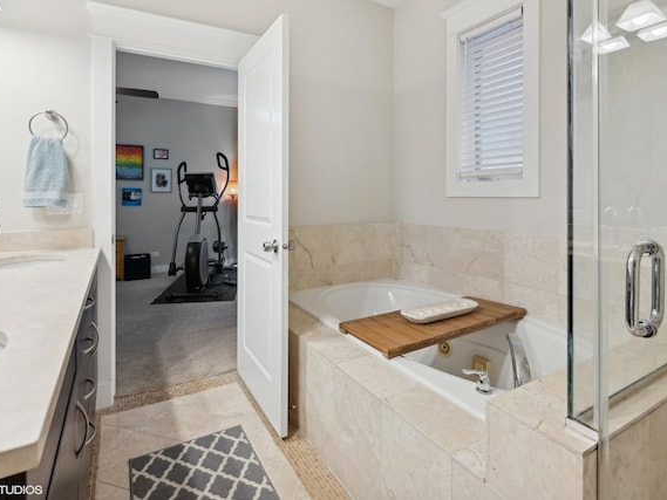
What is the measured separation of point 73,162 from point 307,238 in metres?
1.43

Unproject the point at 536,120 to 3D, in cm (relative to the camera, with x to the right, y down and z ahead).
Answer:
(105, -68, 205)

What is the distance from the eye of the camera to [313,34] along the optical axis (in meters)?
2.67

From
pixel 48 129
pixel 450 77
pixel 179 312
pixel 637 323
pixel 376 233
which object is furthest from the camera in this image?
pixel 179 312

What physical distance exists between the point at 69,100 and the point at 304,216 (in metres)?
1.49

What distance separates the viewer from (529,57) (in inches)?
81.5

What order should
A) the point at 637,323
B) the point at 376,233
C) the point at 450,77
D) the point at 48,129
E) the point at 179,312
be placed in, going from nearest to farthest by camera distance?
the point at 637,323 → the point at 48,129 → the point at 450,77 → the point at 376,233 → the point at 179,312

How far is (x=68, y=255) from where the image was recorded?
1910mm

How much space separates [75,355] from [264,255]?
115 cm

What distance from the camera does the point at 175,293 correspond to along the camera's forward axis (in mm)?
4797

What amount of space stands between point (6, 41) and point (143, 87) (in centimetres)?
321

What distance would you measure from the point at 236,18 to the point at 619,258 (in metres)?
2.46

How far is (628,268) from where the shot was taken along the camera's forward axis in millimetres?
1006

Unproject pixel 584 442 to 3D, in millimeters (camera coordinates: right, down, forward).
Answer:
(533, 409, 845)

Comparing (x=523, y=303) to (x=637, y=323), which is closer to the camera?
(x=637, y=323)

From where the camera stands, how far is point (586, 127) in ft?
2.96

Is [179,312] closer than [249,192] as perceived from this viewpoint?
No

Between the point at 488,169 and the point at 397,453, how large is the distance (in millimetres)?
1718

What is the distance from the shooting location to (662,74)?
4.36ft

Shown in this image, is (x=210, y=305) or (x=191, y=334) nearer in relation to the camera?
(x=191, y=334)

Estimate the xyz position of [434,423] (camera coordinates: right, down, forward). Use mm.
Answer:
(308, 531, 1200)

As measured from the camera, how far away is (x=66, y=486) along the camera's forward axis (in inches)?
31.1

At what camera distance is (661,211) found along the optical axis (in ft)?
4.27
